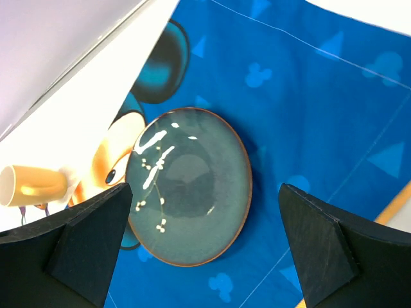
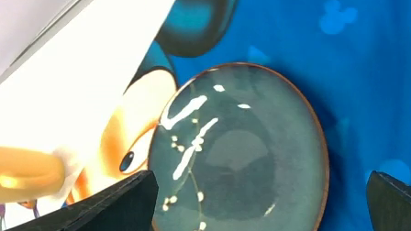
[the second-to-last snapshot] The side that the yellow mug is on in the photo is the left.
